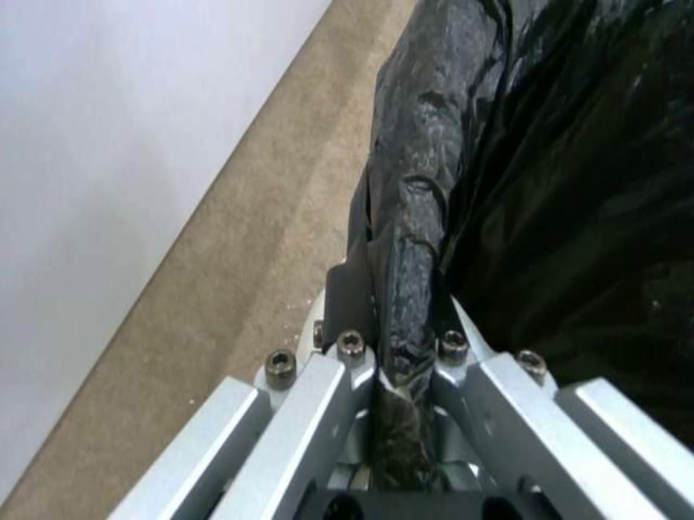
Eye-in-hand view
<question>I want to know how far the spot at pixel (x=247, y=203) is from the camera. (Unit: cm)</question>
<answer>59 cm</answer>
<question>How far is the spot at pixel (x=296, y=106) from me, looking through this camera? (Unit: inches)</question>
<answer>28 in</answer>
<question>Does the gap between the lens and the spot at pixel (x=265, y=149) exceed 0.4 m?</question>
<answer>yes</answer>
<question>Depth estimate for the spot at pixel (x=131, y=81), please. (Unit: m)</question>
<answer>0.33 m</answer>
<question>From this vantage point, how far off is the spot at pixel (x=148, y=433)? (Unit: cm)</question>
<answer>43 cm</answer>
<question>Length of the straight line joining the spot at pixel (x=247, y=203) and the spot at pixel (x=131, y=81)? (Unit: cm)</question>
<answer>27 cm</answer>
